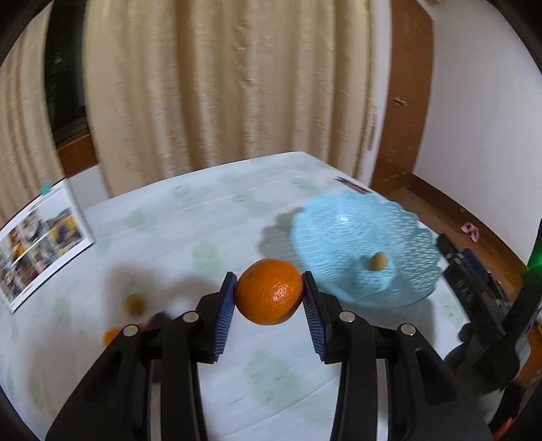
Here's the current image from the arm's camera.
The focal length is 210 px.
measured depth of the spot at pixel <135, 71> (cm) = 36.9
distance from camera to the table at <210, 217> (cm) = 36.0
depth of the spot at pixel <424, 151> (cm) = 175.5
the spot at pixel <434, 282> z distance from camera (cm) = 18.4
